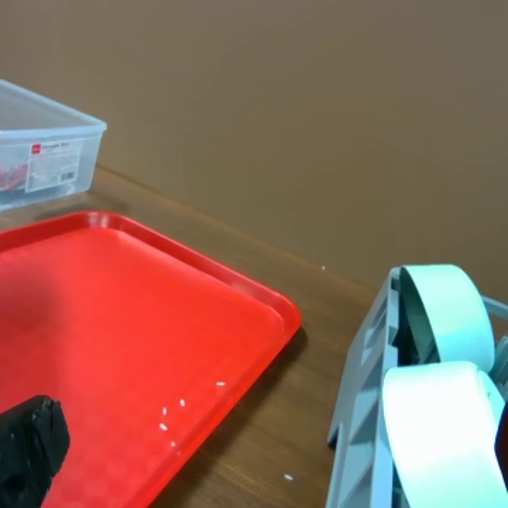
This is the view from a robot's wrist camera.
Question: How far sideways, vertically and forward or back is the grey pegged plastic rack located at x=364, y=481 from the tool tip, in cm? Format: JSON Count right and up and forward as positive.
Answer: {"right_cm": 4.2, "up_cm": -12.3, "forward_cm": 8.5}

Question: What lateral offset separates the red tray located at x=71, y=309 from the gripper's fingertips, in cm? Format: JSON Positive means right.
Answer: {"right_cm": -18.4}

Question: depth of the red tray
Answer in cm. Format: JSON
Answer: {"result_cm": 40.3}

